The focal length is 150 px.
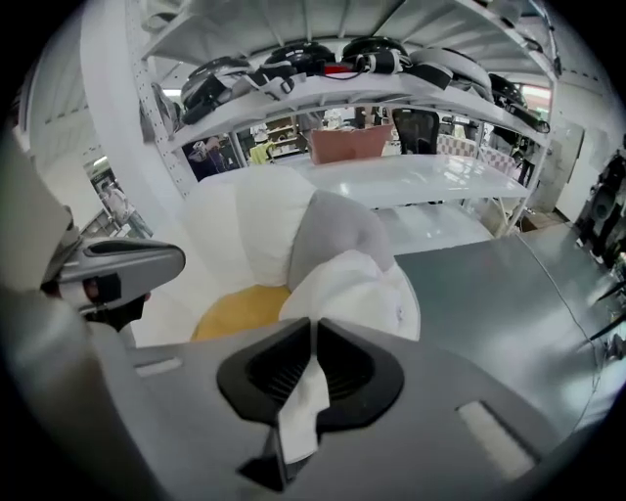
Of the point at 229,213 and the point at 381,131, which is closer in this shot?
the point at 229,213

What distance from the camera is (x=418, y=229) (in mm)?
893

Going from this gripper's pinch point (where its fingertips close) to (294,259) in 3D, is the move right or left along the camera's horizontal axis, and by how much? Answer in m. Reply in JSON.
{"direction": "left", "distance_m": 0.051}

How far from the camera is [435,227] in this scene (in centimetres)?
88.2

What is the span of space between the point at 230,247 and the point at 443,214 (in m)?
1.453

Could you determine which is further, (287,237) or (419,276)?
(419,276)

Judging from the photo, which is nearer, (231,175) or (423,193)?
(231,175)

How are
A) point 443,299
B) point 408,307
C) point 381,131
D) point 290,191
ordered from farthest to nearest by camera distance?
point 381,131
point 443,299
point 290,191
point 408,307

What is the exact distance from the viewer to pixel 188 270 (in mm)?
391

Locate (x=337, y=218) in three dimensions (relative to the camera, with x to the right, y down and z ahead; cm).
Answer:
(5.2, -6.9, 34.0)

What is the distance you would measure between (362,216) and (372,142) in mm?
918

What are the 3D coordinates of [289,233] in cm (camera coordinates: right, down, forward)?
(-7.2, -4.0, 39.3)

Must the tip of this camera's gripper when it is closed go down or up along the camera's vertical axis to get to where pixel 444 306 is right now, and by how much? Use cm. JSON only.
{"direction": "down", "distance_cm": 19.1}

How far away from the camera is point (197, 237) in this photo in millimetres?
402

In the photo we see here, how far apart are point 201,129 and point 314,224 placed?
1.570 ft

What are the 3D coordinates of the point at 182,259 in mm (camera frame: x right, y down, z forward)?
(-115, 10, 102)

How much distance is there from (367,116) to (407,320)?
4.717 meters

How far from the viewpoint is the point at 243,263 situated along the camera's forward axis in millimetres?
449

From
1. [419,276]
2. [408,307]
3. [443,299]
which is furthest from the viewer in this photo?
[419,276]

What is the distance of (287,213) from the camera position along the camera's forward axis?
1.253 feet

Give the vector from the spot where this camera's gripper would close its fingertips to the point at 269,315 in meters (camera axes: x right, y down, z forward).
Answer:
(-0.132, 0.150, 0.304)

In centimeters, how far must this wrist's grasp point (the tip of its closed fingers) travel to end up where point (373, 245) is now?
26.3

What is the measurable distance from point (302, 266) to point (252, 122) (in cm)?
96.7

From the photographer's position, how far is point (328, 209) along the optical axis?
0.350m

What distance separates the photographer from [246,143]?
3330mm

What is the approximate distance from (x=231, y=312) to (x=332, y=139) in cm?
111.0

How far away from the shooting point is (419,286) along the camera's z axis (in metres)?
0.563
